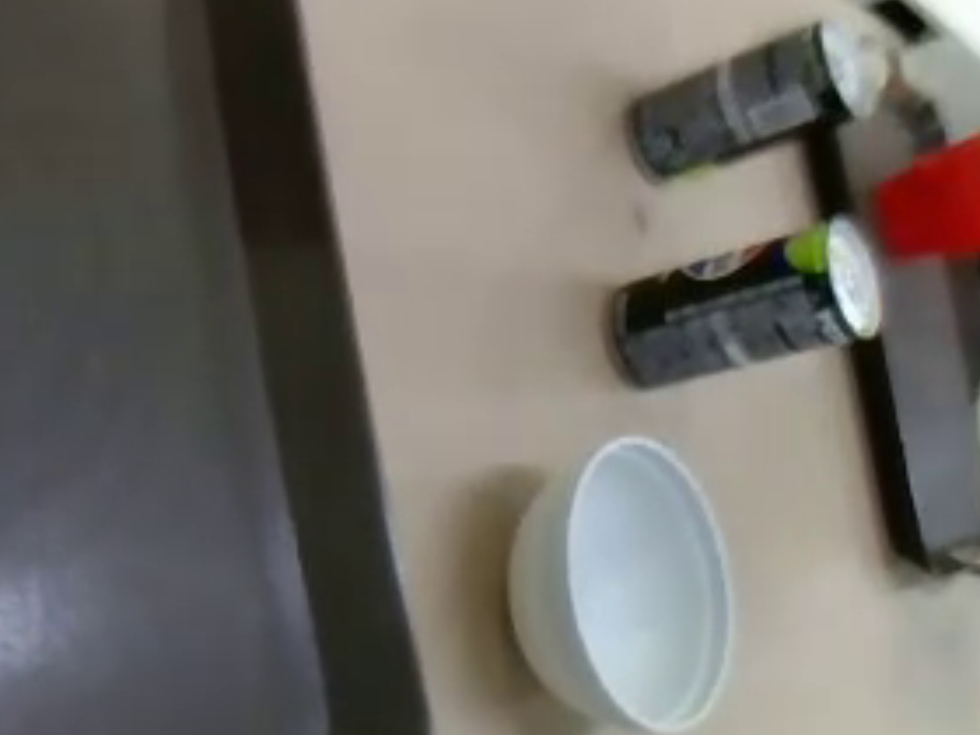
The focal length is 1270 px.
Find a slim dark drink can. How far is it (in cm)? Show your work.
Position in the image: (799, 292)
Opposite edges: (616, 351), (877, 270)
Apparent size = √((877 − 616)² + (351 − 270)²) = 273 px
Physical size ≈ 12.1 cm
Distance from the camera = focal length × physical size ÷ apparent size = 1270 × 12.1 ÷ 273 = 56.3 cm
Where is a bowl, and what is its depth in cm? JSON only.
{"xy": [621, 596], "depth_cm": 51.7}
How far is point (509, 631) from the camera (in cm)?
47.6
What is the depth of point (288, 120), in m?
0.383
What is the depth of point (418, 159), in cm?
47.0
